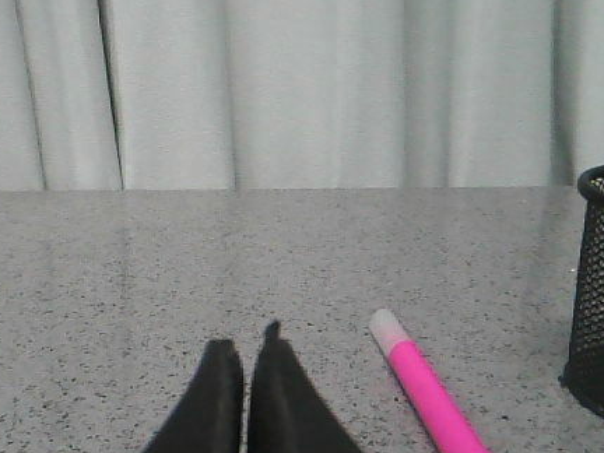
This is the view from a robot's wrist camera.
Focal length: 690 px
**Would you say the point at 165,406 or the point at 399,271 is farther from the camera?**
the point at 399,271

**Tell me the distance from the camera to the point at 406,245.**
~20 in

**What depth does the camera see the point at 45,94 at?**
~24 in

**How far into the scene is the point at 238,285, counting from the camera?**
~17 in

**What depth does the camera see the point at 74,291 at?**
~17 in

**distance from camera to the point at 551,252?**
~20 in

